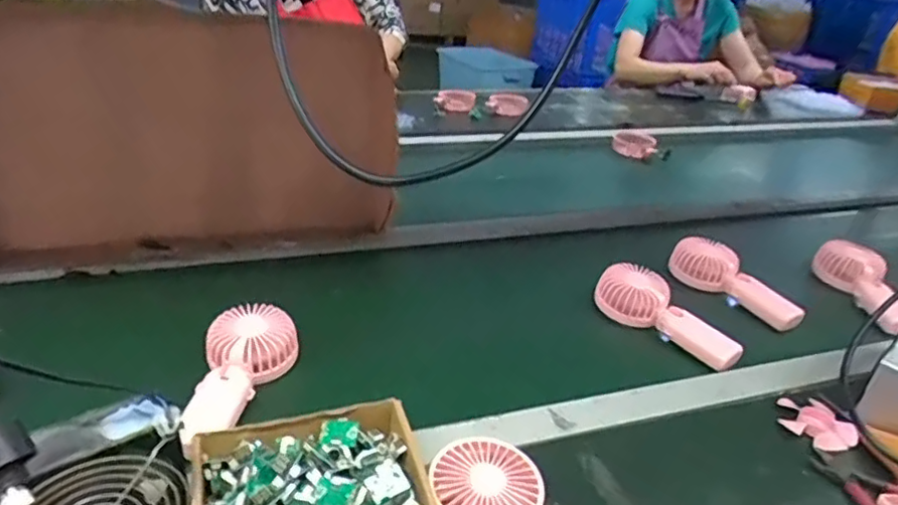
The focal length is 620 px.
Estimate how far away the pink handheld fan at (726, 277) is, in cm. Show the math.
Edge pixels: (673, 249), (805, 314)
True size ≈ 19.9 cm
Size in the image = √((805 − 673)² + (314 − 249)²) = 147 px
Distance = focal length × true size ÷ size in the image = 620 × 19.9 ÷ 147 = 83.9 cm
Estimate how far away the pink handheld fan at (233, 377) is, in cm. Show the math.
Edge pixels: (293, 320), (178, 436)
True size ≈ 16.0 cm
Size in the image = √((293 − 178)² + (436 − 320)²) = 163 px
Distance = focal length × true size ÷ size in the image = 620 × 16.0 ÷ 163 = 60.9 cm
